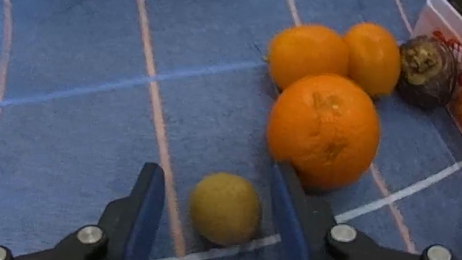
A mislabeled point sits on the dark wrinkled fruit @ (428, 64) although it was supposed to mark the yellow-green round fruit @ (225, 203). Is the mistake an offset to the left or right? right
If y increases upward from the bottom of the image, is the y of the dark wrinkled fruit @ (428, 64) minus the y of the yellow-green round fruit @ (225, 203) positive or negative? positive
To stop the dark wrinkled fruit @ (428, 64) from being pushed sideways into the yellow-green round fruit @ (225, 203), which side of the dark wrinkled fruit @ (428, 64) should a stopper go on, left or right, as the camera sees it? left
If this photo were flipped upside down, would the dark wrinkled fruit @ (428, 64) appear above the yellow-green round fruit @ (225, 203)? no
